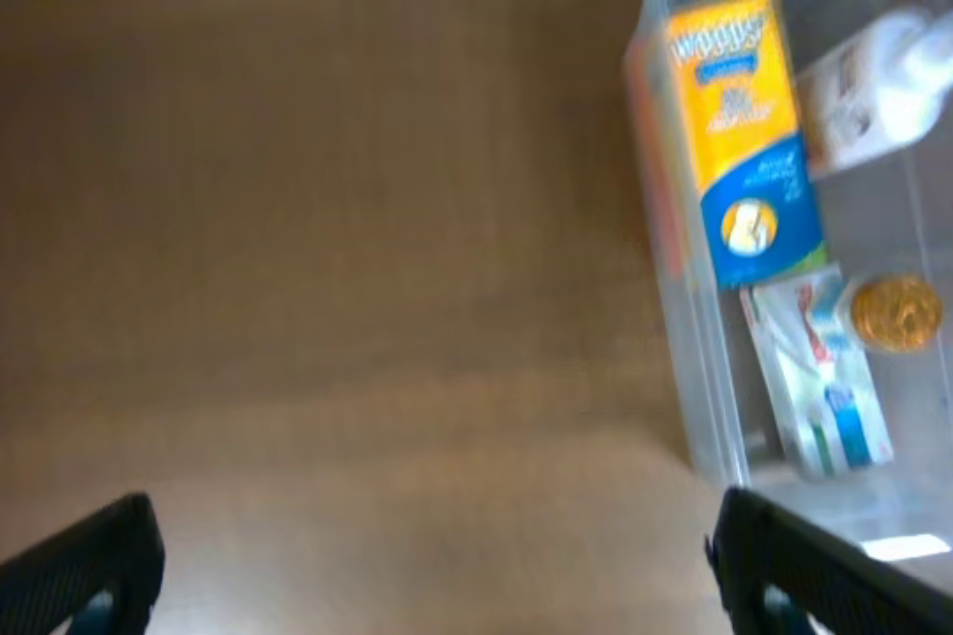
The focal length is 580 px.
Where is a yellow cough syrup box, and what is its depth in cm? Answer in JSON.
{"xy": [729, 64], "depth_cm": 29.0}
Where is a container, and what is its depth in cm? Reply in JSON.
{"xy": [906, 217], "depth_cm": 36.4}
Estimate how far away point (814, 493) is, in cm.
33.9
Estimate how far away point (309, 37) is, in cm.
39.8
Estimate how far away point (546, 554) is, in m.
0.385
